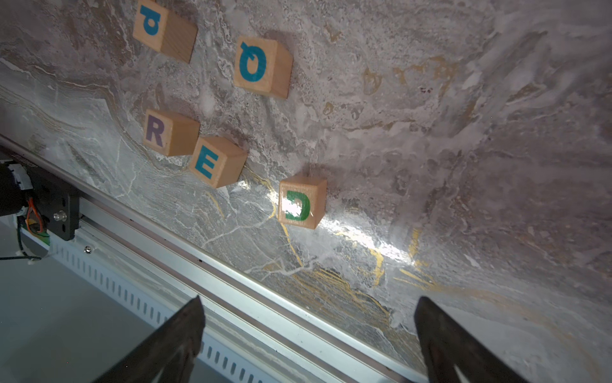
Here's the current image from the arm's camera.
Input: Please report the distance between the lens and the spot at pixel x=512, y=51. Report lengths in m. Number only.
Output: 0.127
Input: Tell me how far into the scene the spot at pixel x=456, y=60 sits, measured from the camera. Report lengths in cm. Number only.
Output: 13.5
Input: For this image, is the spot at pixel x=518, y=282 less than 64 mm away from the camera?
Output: no
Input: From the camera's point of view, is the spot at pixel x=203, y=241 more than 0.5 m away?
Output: no
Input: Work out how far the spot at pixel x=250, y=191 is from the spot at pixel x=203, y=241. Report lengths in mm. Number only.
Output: 80
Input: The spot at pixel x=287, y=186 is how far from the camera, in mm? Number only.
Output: 152
